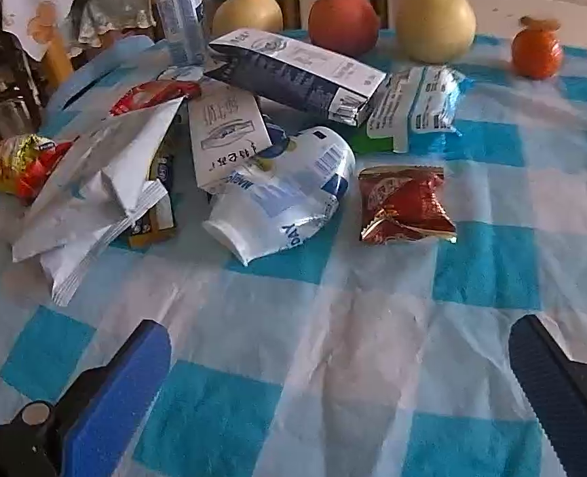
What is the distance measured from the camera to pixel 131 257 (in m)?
0.243

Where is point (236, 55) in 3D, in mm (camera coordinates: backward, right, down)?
(-281, -44, -131)

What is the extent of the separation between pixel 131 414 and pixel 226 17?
0.416m

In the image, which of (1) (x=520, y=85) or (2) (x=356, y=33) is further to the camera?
(2) (x=356, y=33)

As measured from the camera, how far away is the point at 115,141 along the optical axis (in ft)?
0.831

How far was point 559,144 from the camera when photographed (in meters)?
0.251

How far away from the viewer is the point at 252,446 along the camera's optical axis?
15.5 cm

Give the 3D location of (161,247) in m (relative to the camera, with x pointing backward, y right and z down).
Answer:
(-0.244, -0.080, 0.007)

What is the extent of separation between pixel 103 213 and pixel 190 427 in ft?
0.384

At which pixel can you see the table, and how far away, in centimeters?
(578, 191), 21.7 centimeters

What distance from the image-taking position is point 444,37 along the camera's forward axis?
0.333 metres

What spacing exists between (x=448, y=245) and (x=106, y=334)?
0.188m

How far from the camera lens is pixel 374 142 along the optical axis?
0.271 m

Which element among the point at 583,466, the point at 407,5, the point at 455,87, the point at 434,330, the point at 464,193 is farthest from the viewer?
the point at 407,5

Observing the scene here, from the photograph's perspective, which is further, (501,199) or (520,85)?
(520,85)

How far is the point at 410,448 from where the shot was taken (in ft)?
0.470

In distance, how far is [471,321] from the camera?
0.577 ft

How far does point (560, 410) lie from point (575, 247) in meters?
0.154
